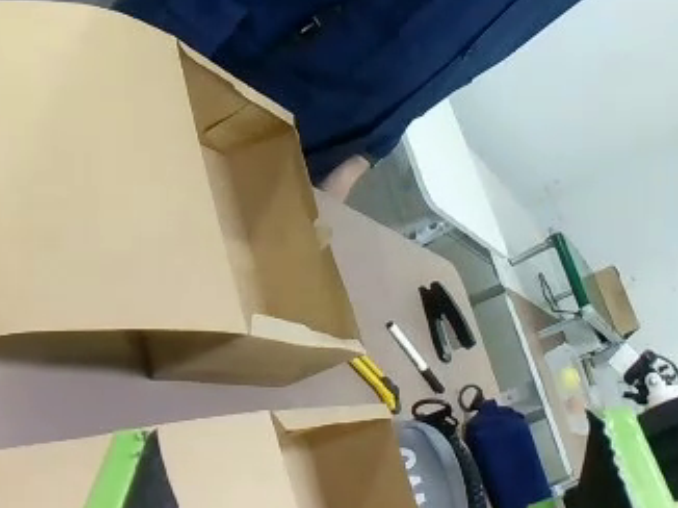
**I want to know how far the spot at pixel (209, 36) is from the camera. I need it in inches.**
Approx. 30.6 inches.

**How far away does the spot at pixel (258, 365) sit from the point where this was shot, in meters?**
Approx. 0.572 meters.

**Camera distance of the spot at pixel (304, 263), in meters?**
Approx. 0.679 meters.

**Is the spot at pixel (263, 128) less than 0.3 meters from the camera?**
Nope.

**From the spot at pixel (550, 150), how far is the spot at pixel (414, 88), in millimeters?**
Approx. 2849 millimeters.

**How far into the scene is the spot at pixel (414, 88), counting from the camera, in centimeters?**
Approx. 88.2 centimeters.

